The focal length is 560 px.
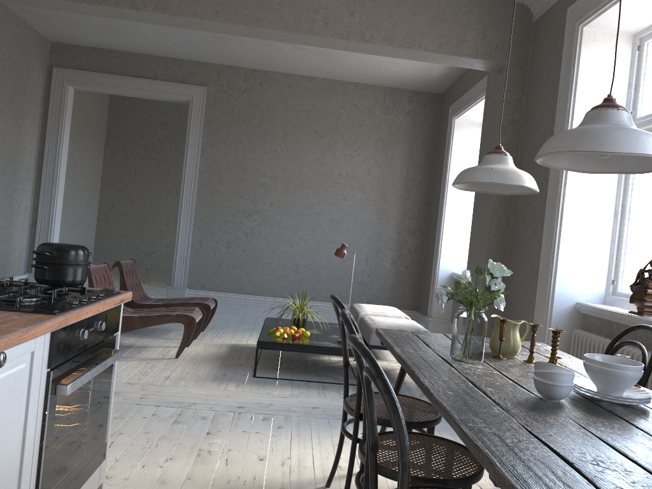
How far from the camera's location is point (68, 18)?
6314 millimetres

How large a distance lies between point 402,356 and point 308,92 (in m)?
5.98

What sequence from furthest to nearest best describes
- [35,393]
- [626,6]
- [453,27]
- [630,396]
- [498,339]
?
[453,27] → [626,6] → [498,339] → [630,396] → [35,393]

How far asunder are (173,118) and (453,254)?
562 centimetres

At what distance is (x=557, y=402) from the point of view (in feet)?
5.70

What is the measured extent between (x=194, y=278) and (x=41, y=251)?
563 centimetres

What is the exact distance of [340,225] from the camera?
7659 mm

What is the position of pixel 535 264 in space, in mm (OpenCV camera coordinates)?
(1377, 149, 4204)

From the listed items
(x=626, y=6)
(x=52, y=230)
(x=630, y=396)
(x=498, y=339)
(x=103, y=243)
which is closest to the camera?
(x=630, y=396)

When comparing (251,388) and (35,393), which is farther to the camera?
(251,388)

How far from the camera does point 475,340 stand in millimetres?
2182

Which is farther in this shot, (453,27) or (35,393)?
(453,27)

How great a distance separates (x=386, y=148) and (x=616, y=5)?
173 inches

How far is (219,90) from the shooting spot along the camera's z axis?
7476mm

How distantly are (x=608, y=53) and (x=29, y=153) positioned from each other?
6572mm

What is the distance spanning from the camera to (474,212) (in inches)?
203

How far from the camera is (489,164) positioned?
2450 millimetres

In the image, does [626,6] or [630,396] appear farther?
[626,6]

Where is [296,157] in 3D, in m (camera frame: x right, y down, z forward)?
(-0.73, -1.17, 7.59)

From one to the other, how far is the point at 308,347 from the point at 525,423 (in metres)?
3.13

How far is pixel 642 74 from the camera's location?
3792 mm

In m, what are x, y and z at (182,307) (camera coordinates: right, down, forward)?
(-1.57, 0.59, 5.26)

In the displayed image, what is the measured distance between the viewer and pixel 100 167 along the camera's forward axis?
953cm
